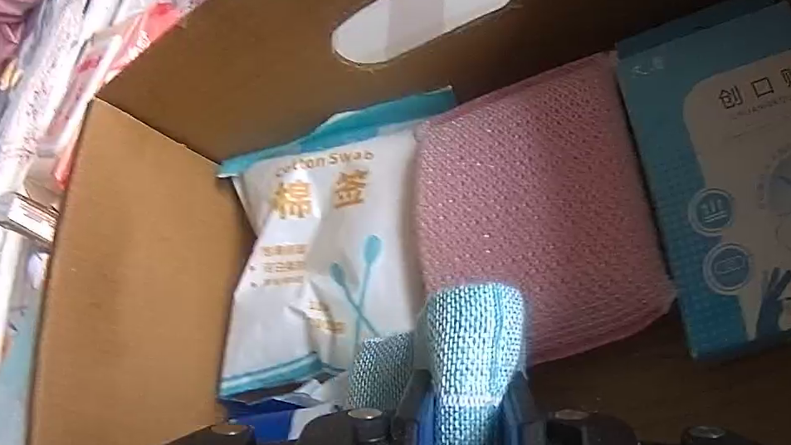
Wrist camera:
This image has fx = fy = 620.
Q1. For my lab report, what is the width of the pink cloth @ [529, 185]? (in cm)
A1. around 8.2 centimeters

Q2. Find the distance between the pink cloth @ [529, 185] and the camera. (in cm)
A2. around 21.0 centimeters

